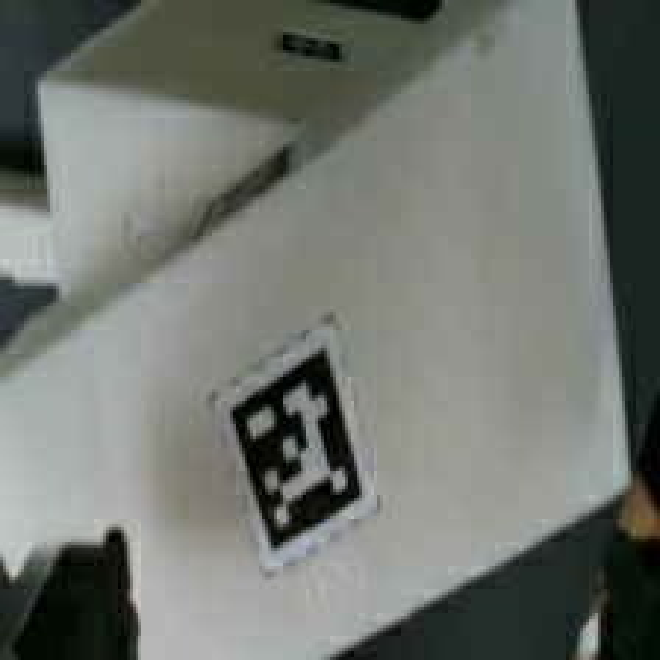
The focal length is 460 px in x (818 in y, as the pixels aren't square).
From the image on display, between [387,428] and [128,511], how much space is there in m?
0.052

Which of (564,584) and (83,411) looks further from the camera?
(564,584)

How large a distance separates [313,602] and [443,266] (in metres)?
0.048

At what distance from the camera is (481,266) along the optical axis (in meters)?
0.083

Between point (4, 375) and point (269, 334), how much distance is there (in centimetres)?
4.9

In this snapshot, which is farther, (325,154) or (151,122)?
(151,122)

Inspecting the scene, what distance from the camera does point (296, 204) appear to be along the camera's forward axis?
0.079m

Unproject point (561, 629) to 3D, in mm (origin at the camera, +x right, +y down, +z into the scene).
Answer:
(163, 123, 336)

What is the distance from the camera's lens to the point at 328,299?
0.083 meters

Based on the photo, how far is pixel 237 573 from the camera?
0.315ft

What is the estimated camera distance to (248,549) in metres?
0.095

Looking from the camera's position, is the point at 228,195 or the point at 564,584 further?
the point at 564,584

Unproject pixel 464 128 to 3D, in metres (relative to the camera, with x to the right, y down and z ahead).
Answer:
(0.021, -0.018, 0.077)

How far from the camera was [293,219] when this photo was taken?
8.0cm

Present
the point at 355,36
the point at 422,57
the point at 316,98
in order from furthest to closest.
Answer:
1. the point at 355,36
2. the point at 316,98
3. the point at 422,57

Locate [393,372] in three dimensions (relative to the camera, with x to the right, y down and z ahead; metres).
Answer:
(0.011, 0.005, 0.087)

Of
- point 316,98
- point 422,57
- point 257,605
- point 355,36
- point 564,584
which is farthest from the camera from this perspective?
point 564,584

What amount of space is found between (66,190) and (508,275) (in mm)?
97

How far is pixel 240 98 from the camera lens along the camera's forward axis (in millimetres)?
111

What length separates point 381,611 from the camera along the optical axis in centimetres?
9.9

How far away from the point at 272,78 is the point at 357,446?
6.8 cm

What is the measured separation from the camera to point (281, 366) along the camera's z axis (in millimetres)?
86

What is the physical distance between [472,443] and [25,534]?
8.9cm
